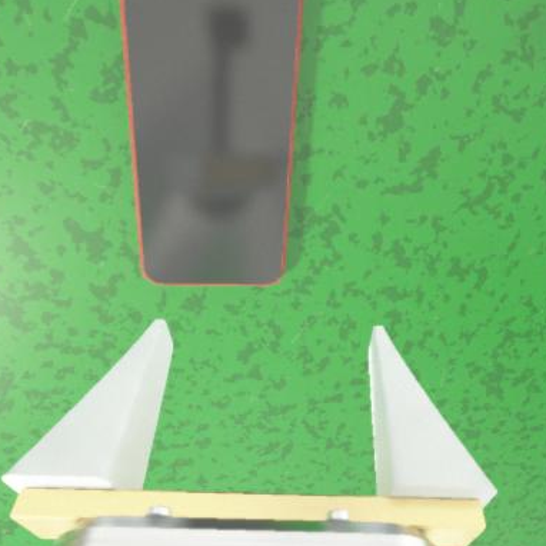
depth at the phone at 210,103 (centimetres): 20.0
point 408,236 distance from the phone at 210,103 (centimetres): 11.7
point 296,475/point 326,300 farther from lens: point 296,475
